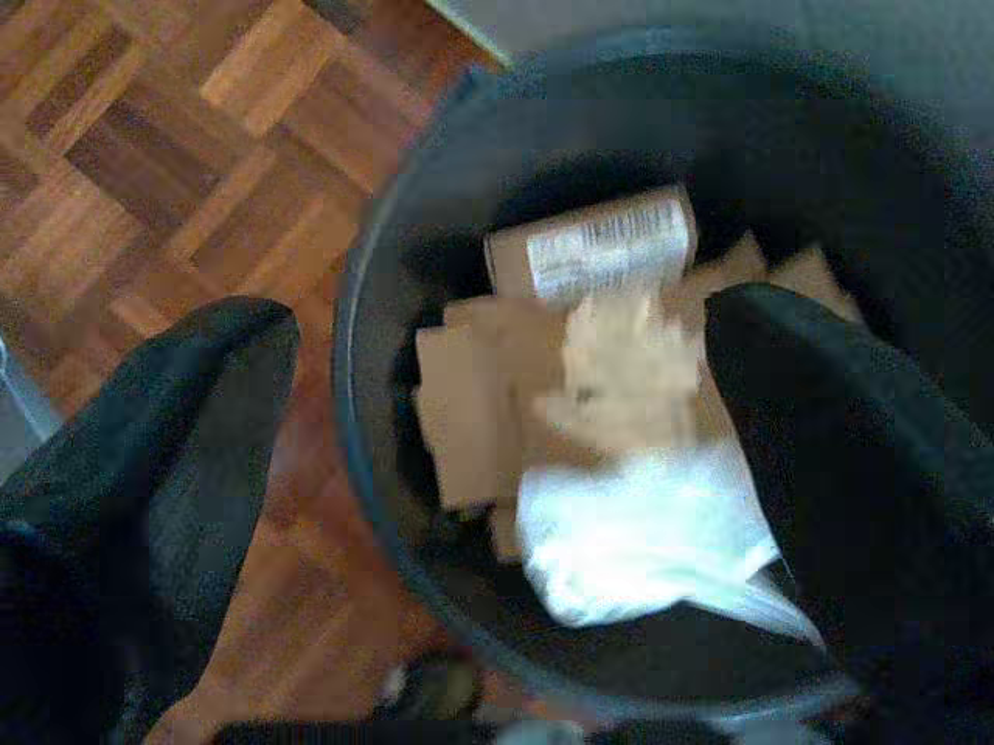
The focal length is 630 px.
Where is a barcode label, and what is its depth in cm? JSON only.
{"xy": [600, 250], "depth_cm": 35.0}
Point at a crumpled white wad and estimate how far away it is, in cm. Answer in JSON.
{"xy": [636, 537], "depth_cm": 29.6}
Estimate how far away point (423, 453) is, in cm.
33.0
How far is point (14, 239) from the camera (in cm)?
65.6
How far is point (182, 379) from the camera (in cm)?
6.8
